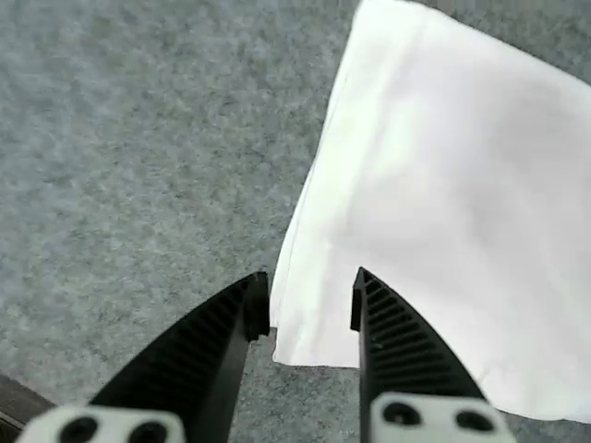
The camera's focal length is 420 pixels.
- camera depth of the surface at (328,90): 155 millimeters
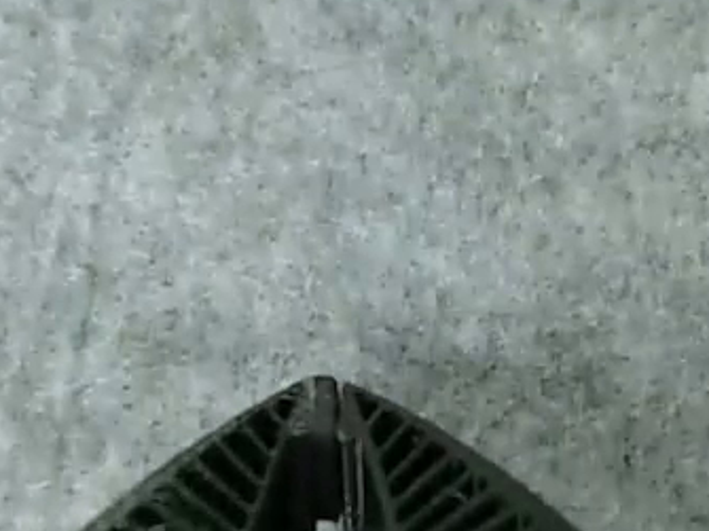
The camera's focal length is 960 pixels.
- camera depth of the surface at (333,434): 111 millimeters
